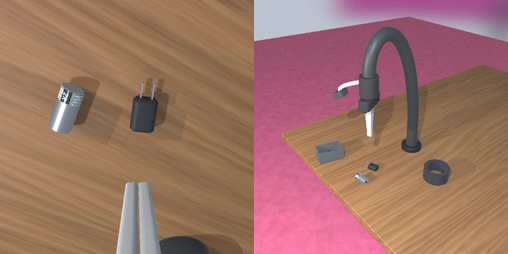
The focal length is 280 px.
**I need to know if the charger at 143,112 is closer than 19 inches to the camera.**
yes

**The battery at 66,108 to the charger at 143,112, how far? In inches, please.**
3.3 inches

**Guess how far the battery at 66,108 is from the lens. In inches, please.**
11.8 inches

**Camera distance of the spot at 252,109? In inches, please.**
12.9 inches

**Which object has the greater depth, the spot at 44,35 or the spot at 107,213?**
the spot at 107,213

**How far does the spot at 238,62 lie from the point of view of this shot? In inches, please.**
12.0 inches

